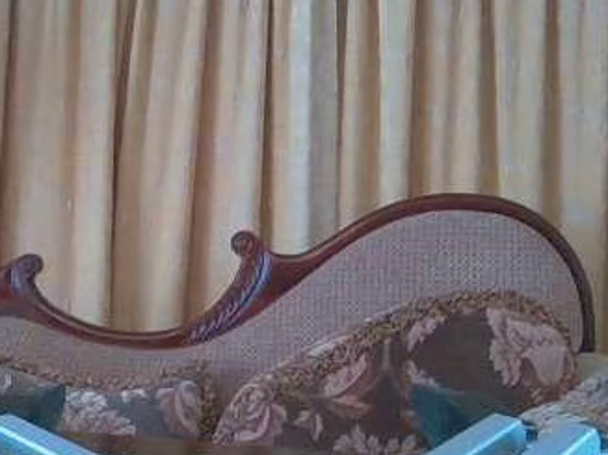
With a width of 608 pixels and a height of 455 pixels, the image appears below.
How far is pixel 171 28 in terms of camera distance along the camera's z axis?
7.651 ft

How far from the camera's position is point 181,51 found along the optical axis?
2.325 m

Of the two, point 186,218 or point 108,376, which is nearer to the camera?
point 108,376

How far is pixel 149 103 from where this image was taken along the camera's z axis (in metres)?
2.344

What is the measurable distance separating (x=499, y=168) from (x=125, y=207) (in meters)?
1.183

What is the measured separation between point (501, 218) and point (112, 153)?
120.7cm

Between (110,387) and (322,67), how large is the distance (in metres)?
1.217

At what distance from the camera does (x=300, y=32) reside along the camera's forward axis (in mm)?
2287

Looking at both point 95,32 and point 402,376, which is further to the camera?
point 95,32

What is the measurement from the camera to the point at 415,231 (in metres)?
1.766

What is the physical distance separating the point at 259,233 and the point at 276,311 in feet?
1.833

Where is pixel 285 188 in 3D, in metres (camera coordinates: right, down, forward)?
(-0.062, -0.122, 2.286)

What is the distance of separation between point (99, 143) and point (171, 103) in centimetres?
26.9

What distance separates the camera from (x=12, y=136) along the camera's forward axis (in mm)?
2327

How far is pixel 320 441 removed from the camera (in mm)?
1446

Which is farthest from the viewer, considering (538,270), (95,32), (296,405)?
(95,32)

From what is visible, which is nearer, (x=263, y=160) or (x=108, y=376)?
(x=108, y=376)

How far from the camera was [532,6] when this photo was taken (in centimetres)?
234.1

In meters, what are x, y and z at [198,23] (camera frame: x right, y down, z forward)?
(-0.342, -0.658, 2.315)

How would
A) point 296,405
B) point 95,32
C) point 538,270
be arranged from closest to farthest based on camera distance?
point 296,405 < point 538,270 < point 95,32

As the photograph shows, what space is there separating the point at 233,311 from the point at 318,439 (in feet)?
1.488

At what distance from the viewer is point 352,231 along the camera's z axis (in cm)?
180.3

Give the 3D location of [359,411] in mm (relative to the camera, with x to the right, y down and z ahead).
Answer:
(107, 367, 1476)
